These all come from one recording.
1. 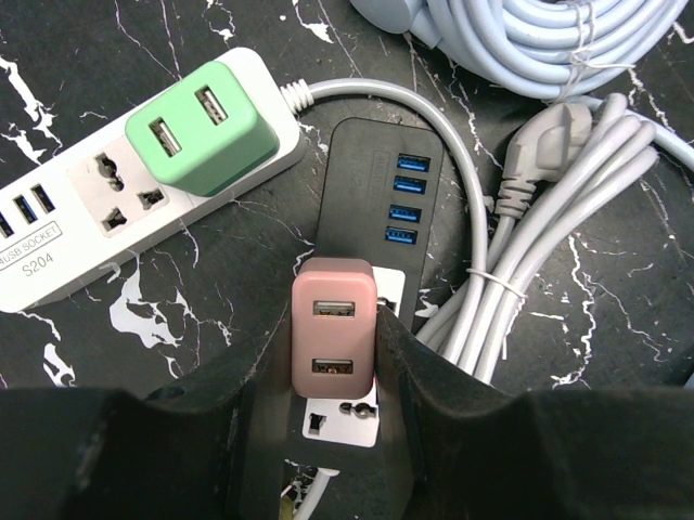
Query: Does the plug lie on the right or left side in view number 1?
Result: Left
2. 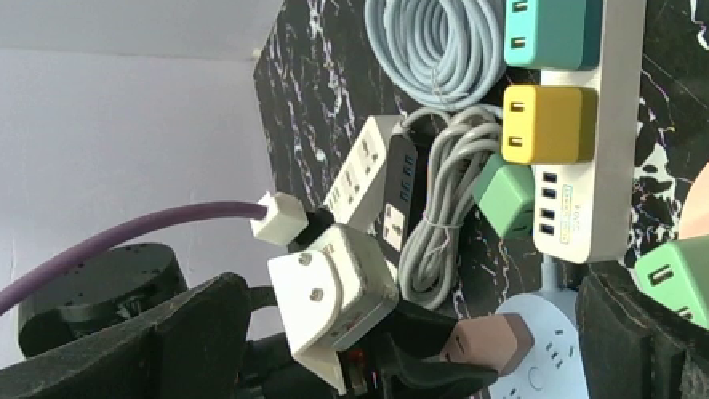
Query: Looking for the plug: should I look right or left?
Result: Right
